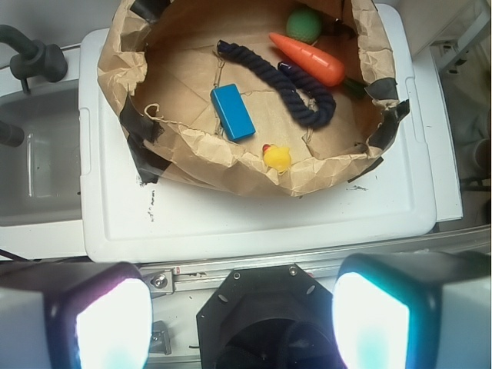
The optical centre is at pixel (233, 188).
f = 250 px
Determine the 3D coordinates of the white lid in the camera frame, defined as x right, y up, z backward, and express them in m.
Answer: (0.023, -0.032, -0.295)
How is the duck positioned relative to the camera? Give its x, y, z in m, where the axes are x right, y up, z backward.
Answer: (0.046, 0.033, -0.276)
